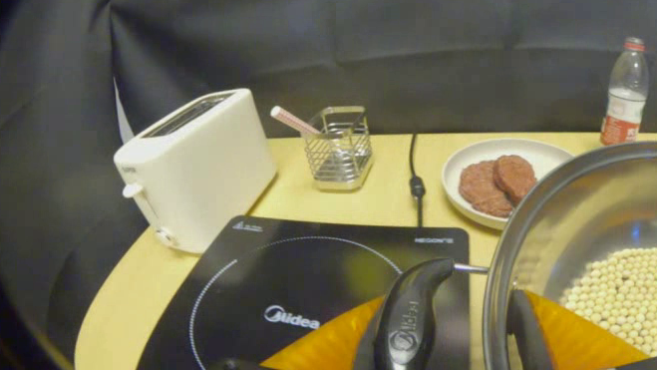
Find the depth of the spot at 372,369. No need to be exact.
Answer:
That's 4 in.
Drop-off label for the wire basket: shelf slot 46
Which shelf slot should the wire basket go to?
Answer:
Shelf slot 46
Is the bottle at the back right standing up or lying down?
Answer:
The bottle is standing upright.
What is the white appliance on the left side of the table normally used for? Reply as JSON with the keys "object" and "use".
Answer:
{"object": "toaster", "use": "toasting slices of bread"}
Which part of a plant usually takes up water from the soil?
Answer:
The roots
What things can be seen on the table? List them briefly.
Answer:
Toaster, wire basket, cooktop, pan, plate of patties, bottle
